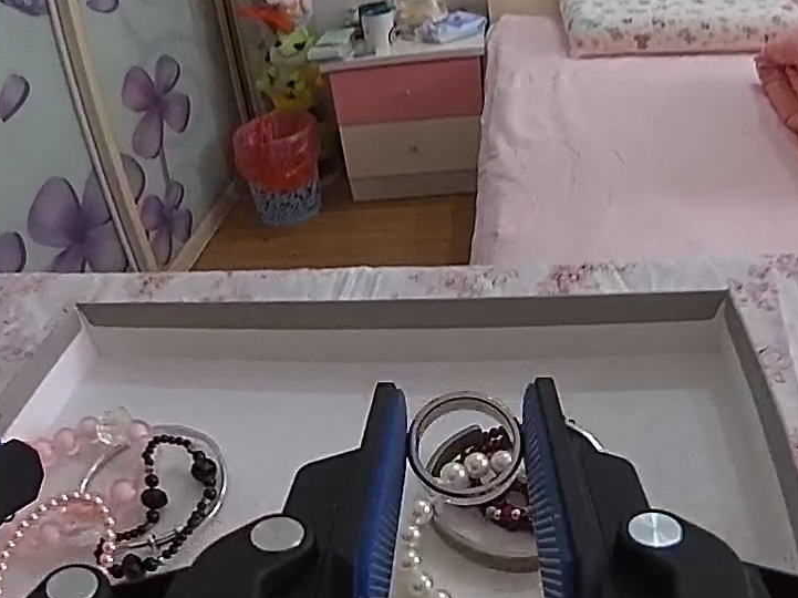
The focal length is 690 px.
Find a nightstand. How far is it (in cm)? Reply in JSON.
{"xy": [408, 109], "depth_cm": 192.4}
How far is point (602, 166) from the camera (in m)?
1.16
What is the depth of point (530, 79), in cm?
156.3
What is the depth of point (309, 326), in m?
0.31
